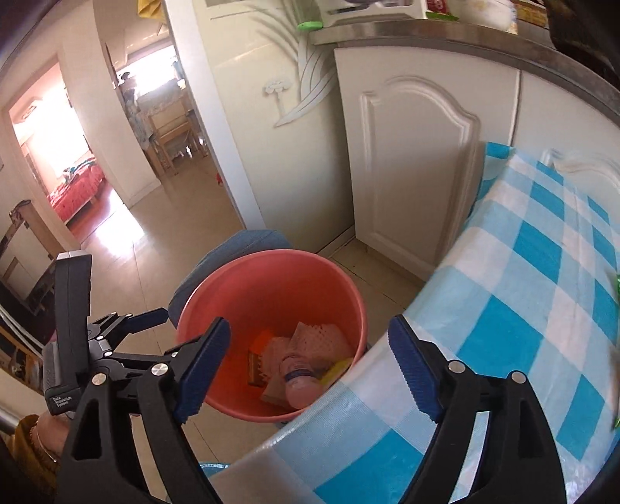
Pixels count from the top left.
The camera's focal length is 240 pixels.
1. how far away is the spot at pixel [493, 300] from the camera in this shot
12.9 cm
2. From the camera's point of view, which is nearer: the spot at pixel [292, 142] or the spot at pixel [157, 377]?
the spot at pixel [157, 377]
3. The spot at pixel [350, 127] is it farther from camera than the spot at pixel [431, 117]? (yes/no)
yes
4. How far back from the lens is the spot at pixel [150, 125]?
154.1 cm
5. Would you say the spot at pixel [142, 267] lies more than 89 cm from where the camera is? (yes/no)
yes
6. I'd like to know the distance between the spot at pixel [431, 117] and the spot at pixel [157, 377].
51.2 cm
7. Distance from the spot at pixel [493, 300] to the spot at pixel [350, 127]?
54.3 cm
